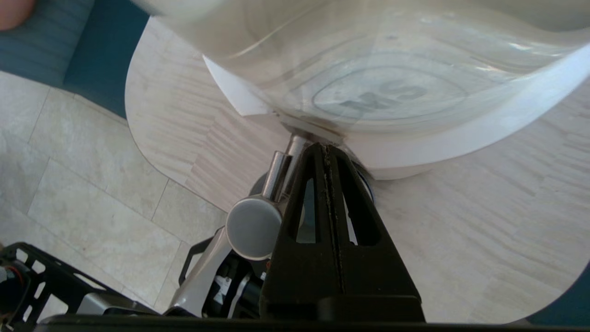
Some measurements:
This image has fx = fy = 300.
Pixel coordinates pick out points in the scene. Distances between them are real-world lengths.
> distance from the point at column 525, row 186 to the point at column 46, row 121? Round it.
~199 centimeters
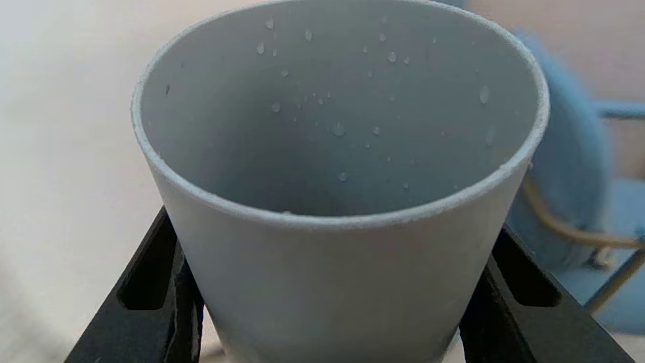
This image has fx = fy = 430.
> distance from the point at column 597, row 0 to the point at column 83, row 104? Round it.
~131 centimeters
